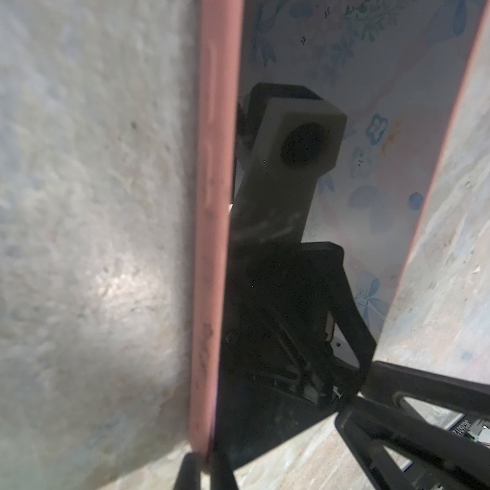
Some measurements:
**Question:** Which direction along each gripper axis, and how far, to get the fingertips on the pink phone case at column 212, row 232? Give it in mm.
**Answer:** right: 3 millimeters, up: 64 millimeters and forward: 6 millimeters

